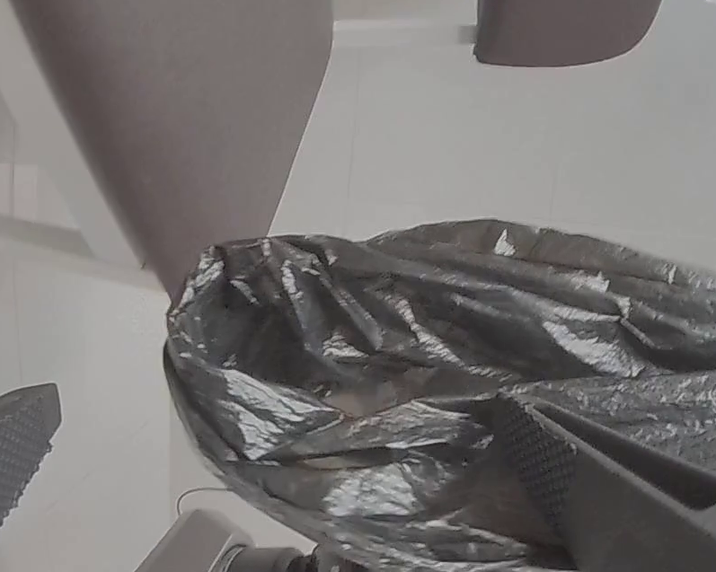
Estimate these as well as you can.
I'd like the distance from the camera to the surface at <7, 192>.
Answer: 52.7cm.
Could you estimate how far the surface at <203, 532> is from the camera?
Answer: 42.1cm.
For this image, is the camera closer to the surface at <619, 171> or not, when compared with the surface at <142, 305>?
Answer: Yes.
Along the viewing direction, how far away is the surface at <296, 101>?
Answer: 33.8cm.
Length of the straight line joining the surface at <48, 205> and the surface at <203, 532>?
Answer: 52.7cm.
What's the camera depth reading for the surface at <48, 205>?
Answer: 61.5cm.
